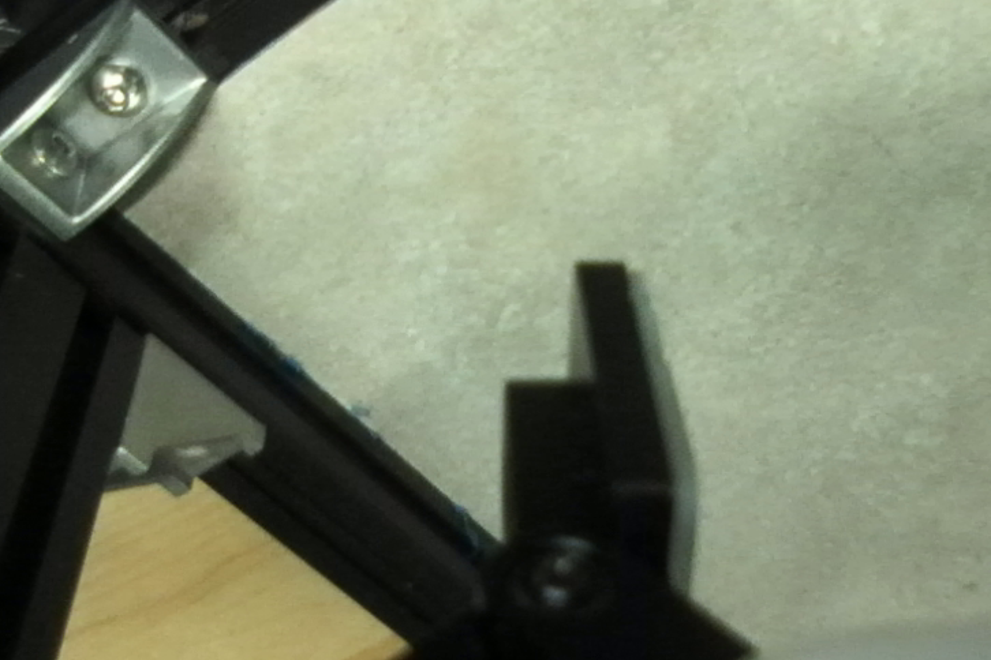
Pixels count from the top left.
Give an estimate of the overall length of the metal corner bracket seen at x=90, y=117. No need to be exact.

4 cm

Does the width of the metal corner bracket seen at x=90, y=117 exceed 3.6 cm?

no

